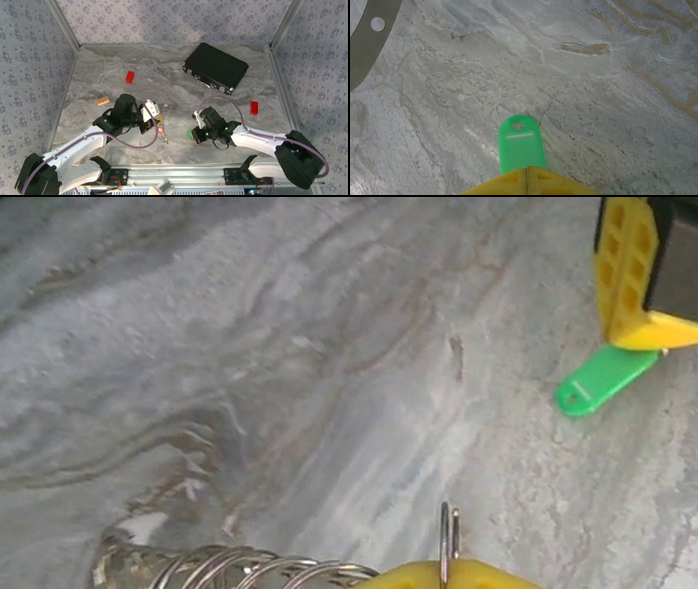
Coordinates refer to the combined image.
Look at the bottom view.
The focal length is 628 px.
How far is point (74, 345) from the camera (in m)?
0.292
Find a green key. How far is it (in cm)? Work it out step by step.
Pixel: (606, 379)
Edges: (591, 356), (619, 392)
Size in pixels = √((619 − 591)² + (392 − 356)²) = 46 px
Physical size ≈ 1.8 cm
Distance = focal length × physical size ÷ size in pixels = 628 × 1.8 ÷ 46 = 24.6 cm
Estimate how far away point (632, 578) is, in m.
0.223
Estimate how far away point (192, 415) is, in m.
0.269
